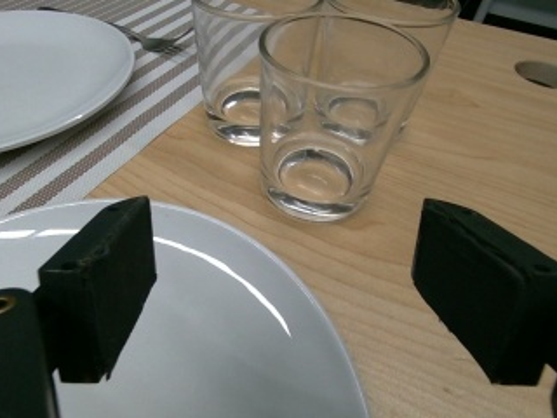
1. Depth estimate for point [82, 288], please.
Roughly 64 mm.
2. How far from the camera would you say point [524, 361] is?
Looks like 72 mm.
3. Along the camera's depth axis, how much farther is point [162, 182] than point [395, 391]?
Roughly 66 mm.
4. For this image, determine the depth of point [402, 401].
Roughly 150 mm.
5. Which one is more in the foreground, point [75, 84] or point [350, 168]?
Point [350, 168], by the look of it.
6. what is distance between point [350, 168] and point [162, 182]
109 mm or so.
